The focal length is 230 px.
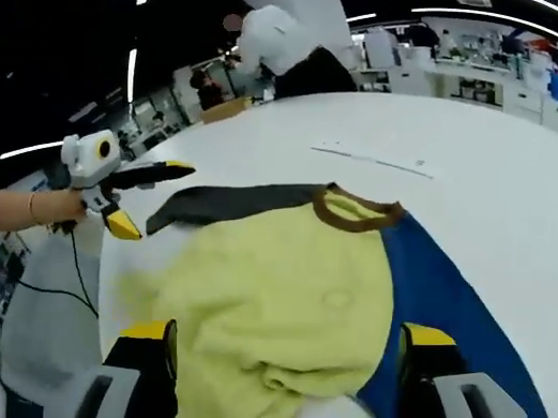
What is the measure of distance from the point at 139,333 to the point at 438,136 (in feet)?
1.89

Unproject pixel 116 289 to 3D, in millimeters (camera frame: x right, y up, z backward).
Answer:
(-294, -141, -312)

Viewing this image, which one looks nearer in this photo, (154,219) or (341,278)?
(341,278)

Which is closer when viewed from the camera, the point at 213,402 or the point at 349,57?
the point at 213,402

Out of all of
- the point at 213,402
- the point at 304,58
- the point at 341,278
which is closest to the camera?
the point at 213,402

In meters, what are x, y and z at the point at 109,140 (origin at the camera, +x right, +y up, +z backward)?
(-0.230, 0.096, -0.236)

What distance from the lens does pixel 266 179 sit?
1.481ft

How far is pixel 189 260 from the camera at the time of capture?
312mm

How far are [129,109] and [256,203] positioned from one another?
565.5 centimetres

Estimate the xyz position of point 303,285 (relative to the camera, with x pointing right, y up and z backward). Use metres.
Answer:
(0.025, -0.079, -0.224)

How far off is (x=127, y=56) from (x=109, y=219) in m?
4.97

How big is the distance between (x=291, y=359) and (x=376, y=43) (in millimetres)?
2469

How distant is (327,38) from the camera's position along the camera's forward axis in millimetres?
2172

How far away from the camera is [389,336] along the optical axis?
0.495ft

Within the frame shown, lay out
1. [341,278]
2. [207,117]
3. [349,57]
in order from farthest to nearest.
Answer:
[349,57] > [207,117] > [341,278]

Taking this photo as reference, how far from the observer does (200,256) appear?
1.020 feet

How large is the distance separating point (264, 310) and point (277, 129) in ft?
2.08

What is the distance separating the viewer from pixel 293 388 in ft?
0.44

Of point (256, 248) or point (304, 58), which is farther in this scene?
point (304, 58)

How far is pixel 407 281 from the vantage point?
0.19 m

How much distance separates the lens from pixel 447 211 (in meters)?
0.24

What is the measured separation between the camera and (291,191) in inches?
14.79

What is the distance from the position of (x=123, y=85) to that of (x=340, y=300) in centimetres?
586.6
